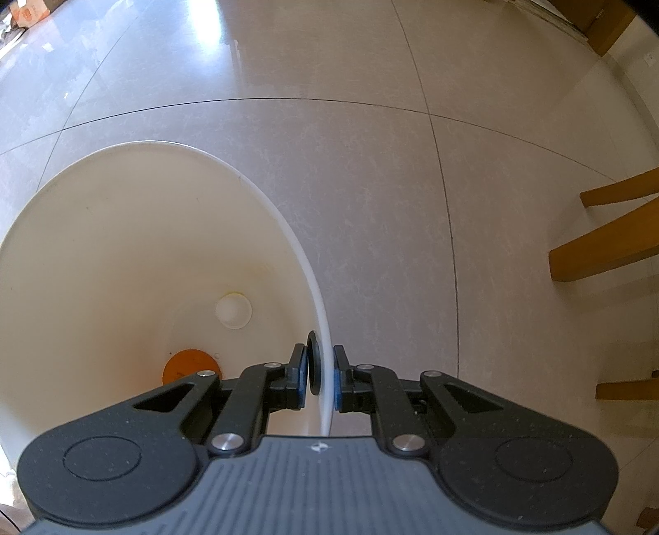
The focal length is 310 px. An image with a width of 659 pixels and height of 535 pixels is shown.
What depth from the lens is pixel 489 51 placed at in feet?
1.76
